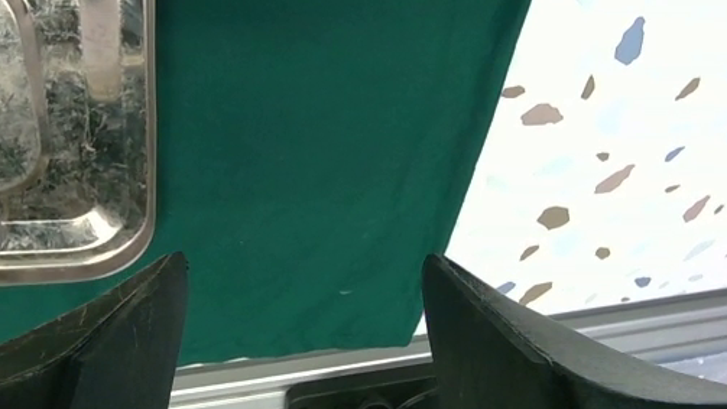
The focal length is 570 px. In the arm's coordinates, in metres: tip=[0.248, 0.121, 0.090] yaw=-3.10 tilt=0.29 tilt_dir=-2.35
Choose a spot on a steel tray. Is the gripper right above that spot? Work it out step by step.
Steel tray: at (52, 136)
Where the gripper would land: (260, 115)
Gap right in the image ≈ -0.073 m
Gap up in the image ≈ 0.002 m
Image right, in the arm's axes = (cos(yaw), sin(yaw)) = (cos(-3.10), sin(-3.10)) = (-0.999, -0.042)
Image up, in the arm's axes = (-sin(yaw), cos(yaw)) = (0.042, -0.999)
Move = gap right × image right + gap up × image up = -0.073 × (-0.999, -0.042) + 0.002 × (0.042, -0.999) = (0.073, 0.001) m
Target = tip + move = (0.248, 0.121) + (0.073, 0.001) = (0.321, 0.122) m
Length of the move = √(0.073² + 0.001²) = 0.073 m
Lined up (within 0.02 m)? 0.073 ≥ 0.02, so no
